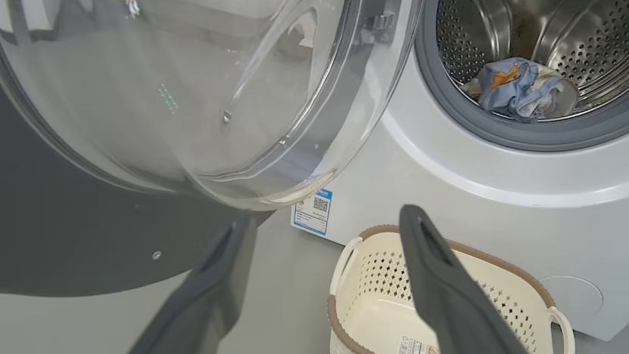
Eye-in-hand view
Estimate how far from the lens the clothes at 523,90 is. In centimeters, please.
49.1 centimeters
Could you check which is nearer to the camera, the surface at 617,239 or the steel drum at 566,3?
The surface at 617,239
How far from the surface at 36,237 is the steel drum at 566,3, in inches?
32.5 inches
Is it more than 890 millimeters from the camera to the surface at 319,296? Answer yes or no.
No
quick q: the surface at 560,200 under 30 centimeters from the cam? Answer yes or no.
No
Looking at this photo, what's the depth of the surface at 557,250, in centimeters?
50.0 centimeters
